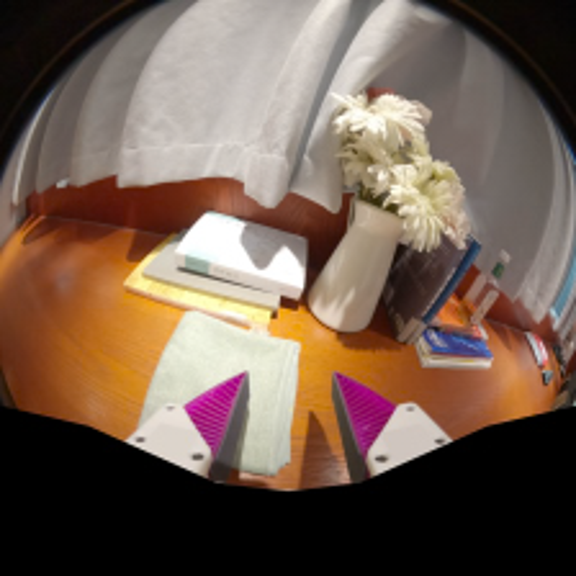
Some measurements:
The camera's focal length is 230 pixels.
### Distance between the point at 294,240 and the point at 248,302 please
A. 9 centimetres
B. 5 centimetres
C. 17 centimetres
C

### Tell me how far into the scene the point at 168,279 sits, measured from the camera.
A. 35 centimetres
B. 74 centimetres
A

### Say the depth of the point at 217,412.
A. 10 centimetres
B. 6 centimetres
A

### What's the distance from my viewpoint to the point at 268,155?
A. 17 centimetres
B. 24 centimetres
B

